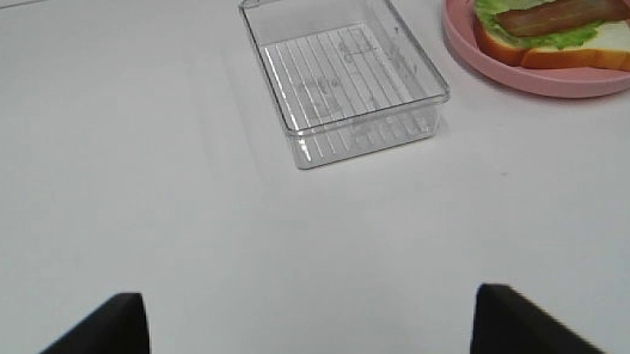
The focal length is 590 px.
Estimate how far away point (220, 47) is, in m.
0.591
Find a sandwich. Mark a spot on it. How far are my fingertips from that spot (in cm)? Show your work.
Where the fingertips would meet: at (306, 329), depth: about 12.1 cm
Sandwich: at (545, 20), depth: about 53.0 cm
Forward = object depth - fingertip depth = 53.0 - 12.1 = 40.9 cm
Right of the fingertips: about 21.3 cm
Down from the fingertips: about -16.9 cm
Total distance = sqrt(forward^2 + right^2 + down^2) = sqrt(40.9^2 + 21.3^2 + (-16.9)^2) = 49.1 cm
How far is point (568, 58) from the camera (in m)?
0.519
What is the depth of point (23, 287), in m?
0.421
